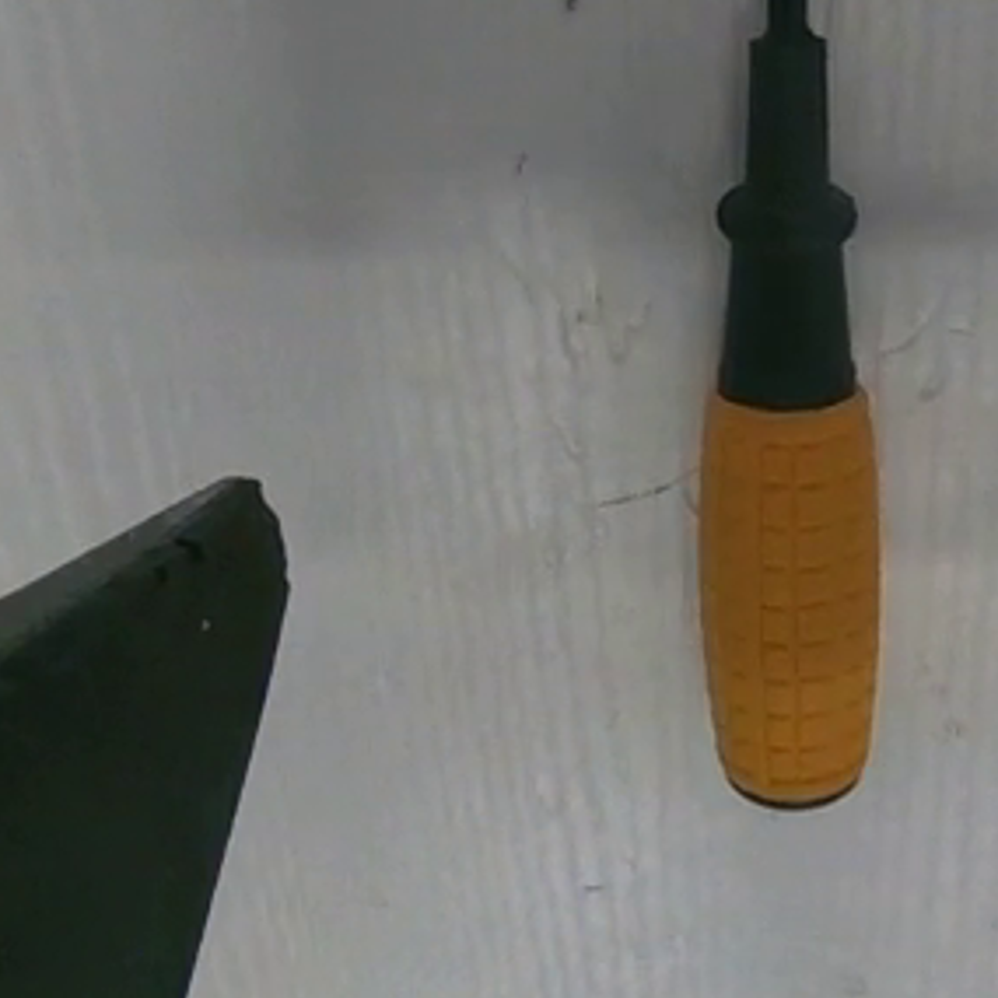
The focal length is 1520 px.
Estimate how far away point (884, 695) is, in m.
0.21
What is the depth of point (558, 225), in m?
0.18
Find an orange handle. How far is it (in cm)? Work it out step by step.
Position in the image: (793, 460)
Edge pixels: (702, 600), (877, 600)
Span in the image = 877 - 702 = 175 px
True span: about 2.1 cm
Depth = focal length * true span / span in the image = 1520 * 2.1 / 175 = 18.2 cm
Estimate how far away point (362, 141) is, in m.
0.18
